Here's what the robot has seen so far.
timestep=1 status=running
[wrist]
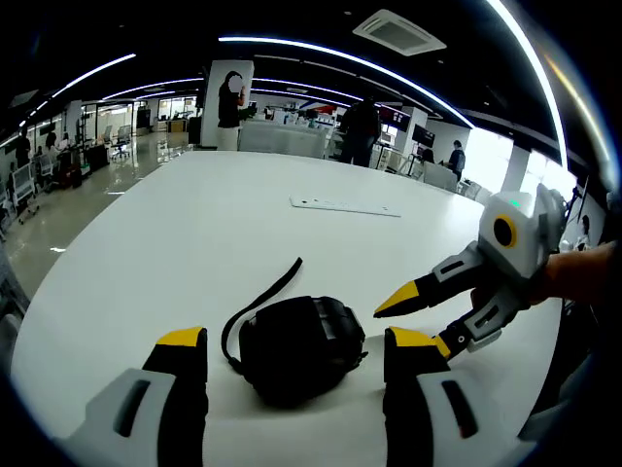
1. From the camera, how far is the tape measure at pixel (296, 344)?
10.1cm
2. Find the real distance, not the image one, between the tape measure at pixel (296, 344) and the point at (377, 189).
70.3cm
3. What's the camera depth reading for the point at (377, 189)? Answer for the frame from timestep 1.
70.5cm
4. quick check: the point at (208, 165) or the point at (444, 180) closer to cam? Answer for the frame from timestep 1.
the point at (208, 165)
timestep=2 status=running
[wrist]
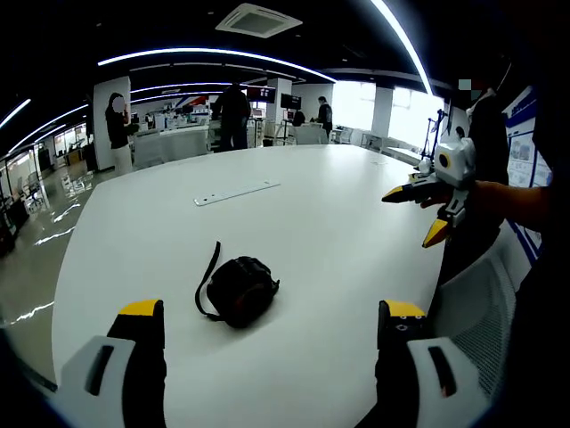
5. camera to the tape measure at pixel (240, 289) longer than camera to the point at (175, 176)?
no
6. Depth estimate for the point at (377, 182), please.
84.3cm
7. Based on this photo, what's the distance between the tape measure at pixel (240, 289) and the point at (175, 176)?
70.4cm
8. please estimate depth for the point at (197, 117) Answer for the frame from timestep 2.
425.5cm
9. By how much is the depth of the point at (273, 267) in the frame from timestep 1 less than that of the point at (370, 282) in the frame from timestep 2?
4.1cm
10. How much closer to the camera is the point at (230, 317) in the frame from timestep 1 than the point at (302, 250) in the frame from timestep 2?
18.9cm
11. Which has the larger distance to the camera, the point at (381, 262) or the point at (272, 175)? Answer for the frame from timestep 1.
the point at (272, 175)
